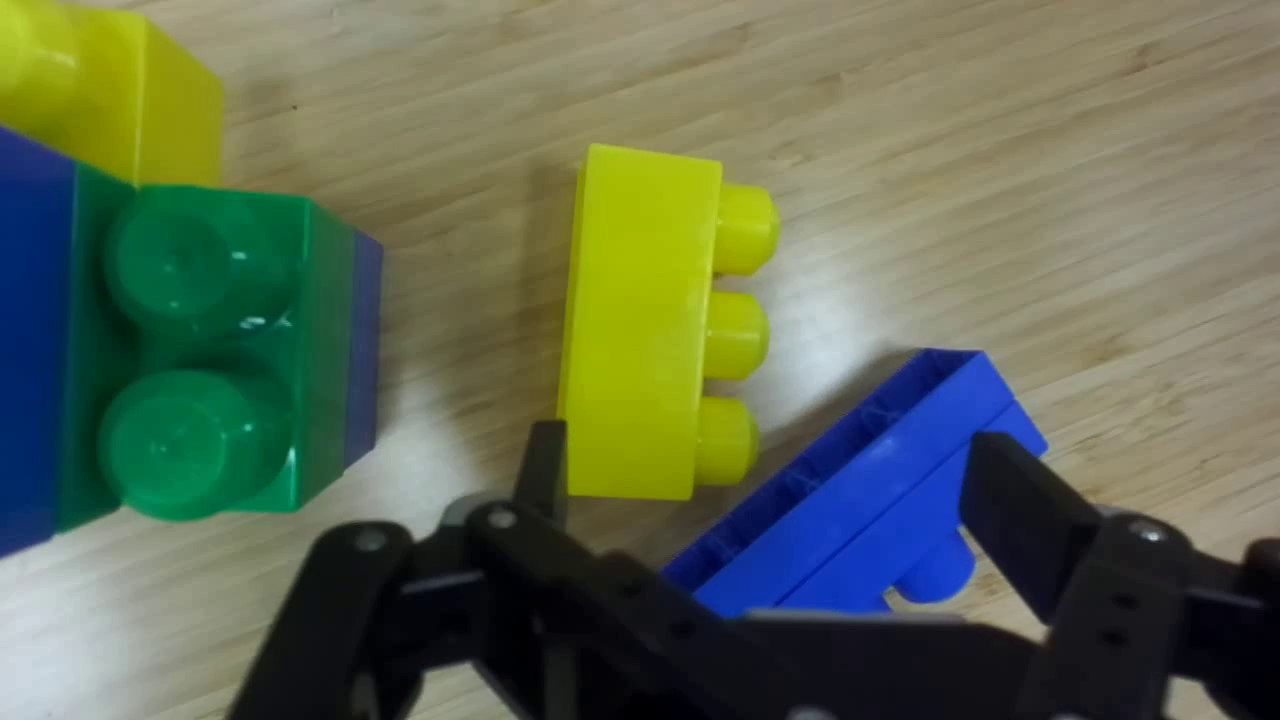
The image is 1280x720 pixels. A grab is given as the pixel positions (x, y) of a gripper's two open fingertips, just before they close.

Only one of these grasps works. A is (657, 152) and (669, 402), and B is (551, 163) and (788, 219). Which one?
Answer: B

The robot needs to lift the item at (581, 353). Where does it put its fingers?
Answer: [[527, 317], [783, 339]]

